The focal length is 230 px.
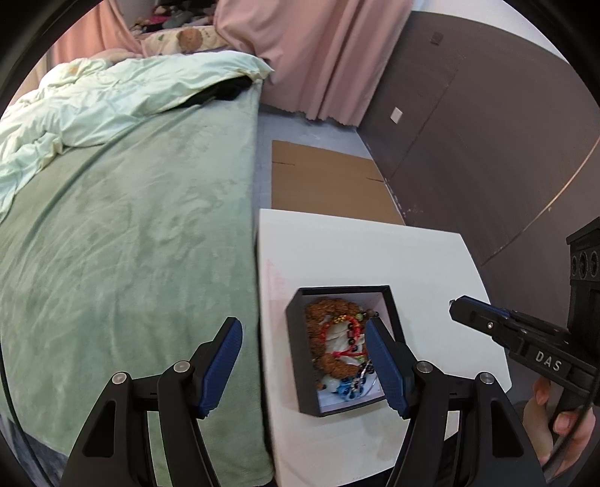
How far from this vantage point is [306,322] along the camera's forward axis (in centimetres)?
19.3

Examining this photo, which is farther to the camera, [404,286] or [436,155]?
[436,155]

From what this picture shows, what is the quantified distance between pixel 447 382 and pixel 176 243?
0.293 meters

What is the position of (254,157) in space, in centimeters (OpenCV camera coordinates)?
(-9.3, -20.1, 41.2)

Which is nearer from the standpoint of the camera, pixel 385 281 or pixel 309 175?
pixel 385 281

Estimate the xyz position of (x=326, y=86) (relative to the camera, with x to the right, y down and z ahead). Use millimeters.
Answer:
(161, -1143, 1193)

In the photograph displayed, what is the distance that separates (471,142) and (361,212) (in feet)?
2.031

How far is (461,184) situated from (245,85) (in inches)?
34.77

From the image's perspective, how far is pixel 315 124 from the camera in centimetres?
146.9

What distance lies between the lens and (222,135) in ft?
1.356

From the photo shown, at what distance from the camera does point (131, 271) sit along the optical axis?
219 mm

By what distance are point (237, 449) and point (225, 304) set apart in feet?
0.514

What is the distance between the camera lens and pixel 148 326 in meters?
0.197

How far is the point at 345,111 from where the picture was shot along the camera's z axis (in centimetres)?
138.7

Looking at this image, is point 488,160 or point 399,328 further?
point 488,160

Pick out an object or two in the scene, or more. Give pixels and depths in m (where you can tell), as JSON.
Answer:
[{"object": "smooth white table", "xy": [431, 262], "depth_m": 0.361}, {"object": "black box", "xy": [389, 301], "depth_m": 0.230}, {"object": "knobbly brown bead bracelet", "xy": [319, 313]}, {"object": "plush green bedspread", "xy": [131, 244], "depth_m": 0.236}]

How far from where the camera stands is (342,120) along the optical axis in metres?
1.456

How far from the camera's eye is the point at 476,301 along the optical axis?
0.149 metres
